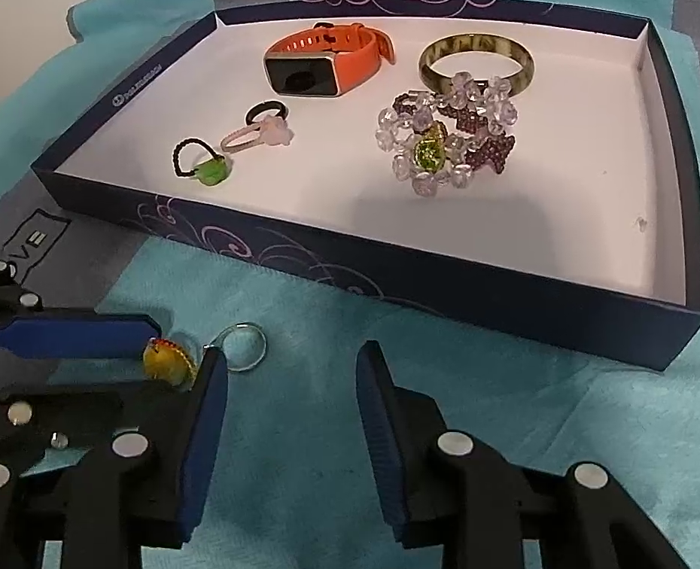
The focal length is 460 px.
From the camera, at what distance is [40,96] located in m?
0.36

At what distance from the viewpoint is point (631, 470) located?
10.3 centimetres

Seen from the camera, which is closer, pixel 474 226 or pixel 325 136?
pixel 474 226

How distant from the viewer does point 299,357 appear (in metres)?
0.15

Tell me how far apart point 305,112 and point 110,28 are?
1.399ft

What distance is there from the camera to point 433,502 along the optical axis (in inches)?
2.84

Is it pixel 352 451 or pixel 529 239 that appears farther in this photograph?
pixel 529 239

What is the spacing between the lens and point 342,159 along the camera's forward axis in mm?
199

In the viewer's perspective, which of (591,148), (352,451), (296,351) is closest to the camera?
(352,451)

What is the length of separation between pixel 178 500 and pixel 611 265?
0.478 ft

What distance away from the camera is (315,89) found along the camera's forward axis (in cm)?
22.9

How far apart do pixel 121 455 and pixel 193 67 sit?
293 millimetres

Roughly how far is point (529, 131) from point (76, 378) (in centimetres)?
21.8

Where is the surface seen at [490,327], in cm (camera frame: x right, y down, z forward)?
(4.3, 1.4, 13.7)

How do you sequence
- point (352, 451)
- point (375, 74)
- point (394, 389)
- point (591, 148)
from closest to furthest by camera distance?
point (394, 389), point (352, 451), point (591, 148), point (375, 74)

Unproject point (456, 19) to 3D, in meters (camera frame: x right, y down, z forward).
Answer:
(0.067, -0.152, 0.233)

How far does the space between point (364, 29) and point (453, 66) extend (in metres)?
0.06

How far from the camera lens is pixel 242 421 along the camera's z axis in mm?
137

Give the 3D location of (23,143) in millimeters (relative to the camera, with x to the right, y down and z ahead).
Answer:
(-272, -116, 303)

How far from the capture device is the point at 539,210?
6.35 inches

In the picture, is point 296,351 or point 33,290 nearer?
point 296,351

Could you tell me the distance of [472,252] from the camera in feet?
0.52
